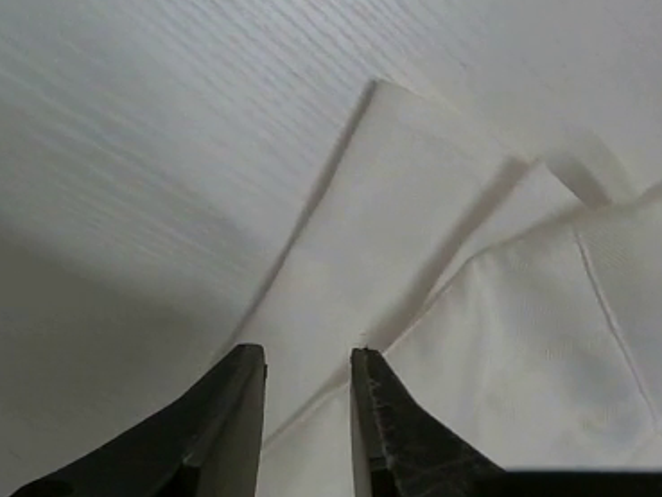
Taking depth into account, what's the distance between the surface at column 40, row 340 and the surface at column 296, row 465? 83 mm
How much deeper does the surface at column 106, row 329 sit in the image than the surface at column 395, row 436? 87 mm
Compare the surface at column 40, row 340 with the surface at column 296, row 465: which one is closer to the camera? The surface at column 40, row 340
How far away does the surface at column 621, row 164 sit from the point where this was shot? 222 mm
What depth would a depth sensor at the camera report for the surface at column 517, row 49? 198 mm
I'd like the distance from the camera to the surface at column 365, row 29. 181 mm
